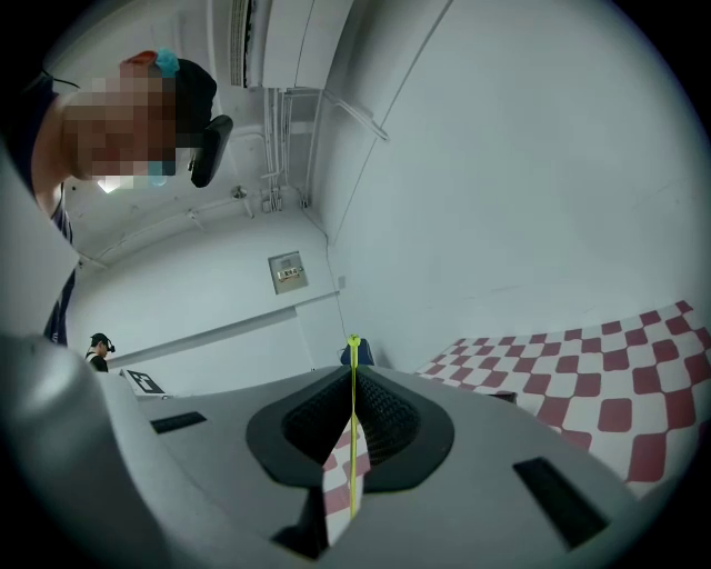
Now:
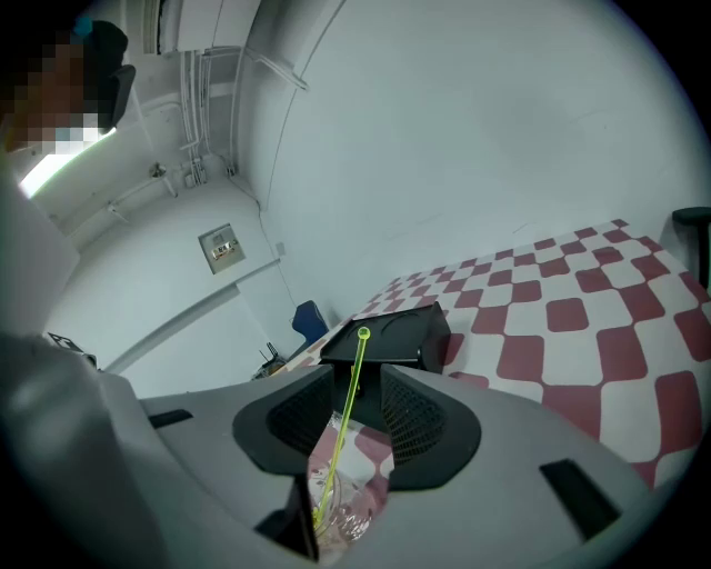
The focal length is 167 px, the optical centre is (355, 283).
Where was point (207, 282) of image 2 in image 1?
[269, 300]
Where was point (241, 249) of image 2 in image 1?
[305, 276]
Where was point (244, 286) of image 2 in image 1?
[303, 310]
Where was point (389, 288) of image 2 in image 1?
[454, 350]
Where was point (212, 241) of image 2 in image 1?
[280, 264]
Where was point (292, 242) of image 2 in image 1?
[355, 279]
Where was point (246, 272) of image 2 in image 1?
[306, 298]
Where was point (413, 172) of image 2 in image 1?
[494, 240]
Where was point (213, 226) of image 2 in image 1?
[283, 251]
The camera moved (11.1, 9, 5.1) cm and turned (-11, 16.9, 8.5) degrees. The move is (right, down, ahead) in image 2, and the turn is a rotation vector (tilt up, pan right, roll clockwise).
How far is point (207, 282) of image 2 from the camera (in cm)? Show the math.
Match in image 1: (269, 300)
Lens distortion: too large to triangulate
Estimated depth ~ 169.5 cm
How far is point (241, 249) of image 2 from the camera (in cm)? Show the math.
Match in image 1: (305, 276)
Lens distortion: too large to triangulate
Estimated depth ~ 198.2 cm
